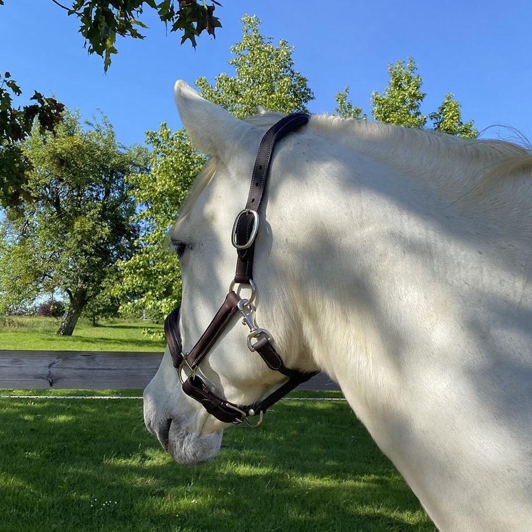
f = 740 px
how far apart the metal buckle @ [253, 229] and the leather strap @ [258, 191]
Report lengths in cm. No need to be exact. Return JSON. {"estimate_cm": 6}
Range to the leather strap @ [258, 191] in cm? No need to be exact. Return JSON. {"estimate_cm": 109}
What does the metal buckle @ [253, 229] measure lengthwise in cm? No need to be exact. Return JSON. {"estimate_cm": 6}
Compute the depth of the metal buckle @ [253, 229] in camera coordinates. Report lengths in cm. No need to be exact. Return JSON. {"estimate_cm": 107}
